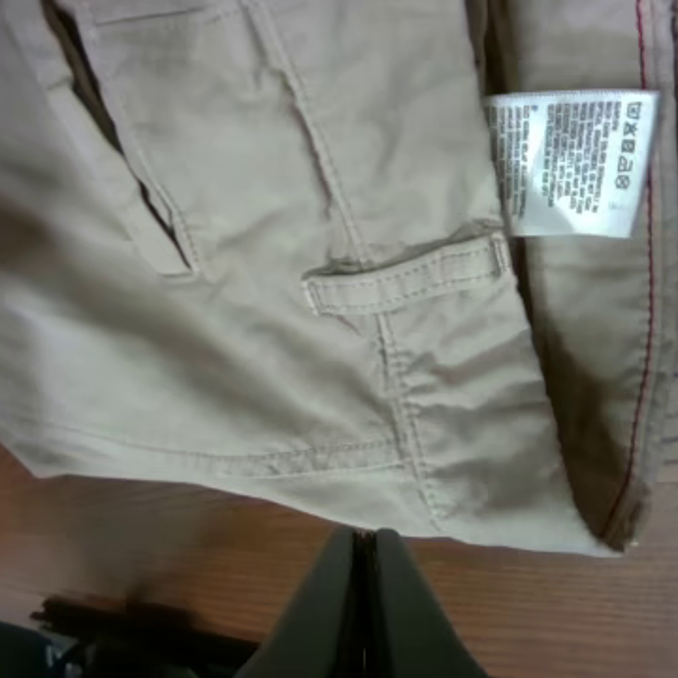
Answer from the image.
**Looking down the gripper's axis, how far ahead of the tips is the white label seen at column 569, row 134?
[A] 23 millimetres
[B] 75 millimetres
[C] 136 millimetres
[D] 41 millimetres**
B

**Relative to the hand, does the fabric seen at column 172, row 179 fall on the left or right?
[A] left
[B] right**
A

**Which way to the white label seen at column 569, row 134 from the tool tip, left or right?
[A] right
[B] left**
A

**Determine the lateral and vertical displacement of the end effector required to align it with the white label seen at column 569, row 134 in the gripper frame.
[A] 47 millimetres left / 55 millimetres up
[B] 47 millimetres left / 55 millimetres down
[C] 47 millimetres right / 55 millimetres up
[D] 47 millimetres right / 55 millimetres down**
C

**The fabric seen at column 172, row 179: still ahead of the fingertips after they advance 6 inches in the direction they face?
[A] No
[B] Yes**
A

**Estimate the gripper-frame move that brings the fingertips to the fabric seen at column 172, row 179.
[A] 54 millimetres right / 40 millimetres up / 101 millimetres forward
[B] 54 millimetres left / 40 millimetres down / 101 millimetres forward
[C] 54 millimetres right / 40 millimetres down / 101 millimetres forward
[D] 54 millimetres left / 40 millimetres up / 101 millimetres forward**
D

